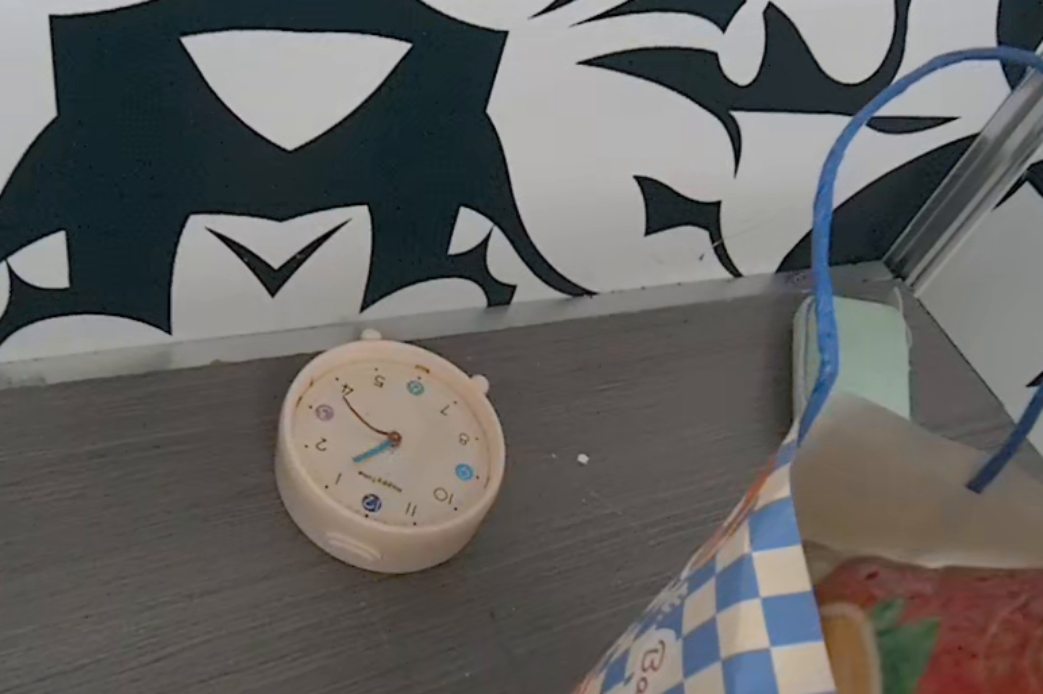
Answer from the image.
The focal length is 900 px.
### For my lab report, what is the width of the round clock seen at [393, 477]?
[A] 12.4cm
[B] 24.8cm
A

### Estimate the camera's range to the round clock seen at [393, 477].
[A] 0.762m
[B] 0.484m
B

